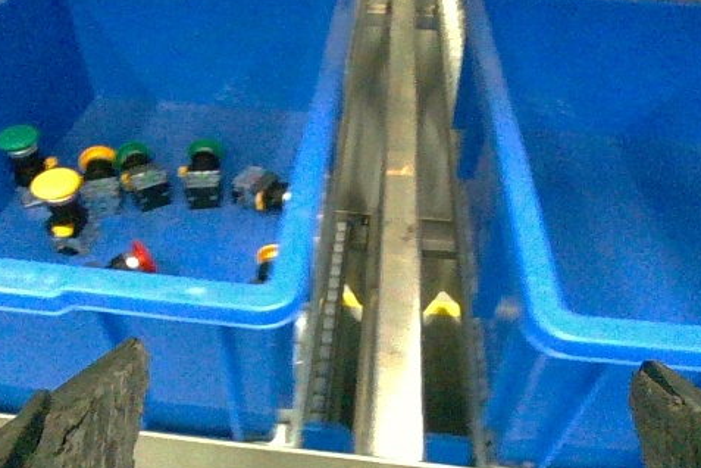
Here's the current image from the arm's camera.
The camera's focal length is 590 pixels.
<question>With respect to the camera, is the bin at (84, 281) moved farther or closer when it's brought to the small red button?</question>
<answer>Farther.</answer>
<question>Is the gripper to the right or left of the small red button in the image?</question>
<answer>Right.</answer>
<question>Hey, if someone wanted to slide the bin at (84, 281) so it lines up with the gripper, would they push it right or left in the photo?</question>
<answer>Right.</answer>
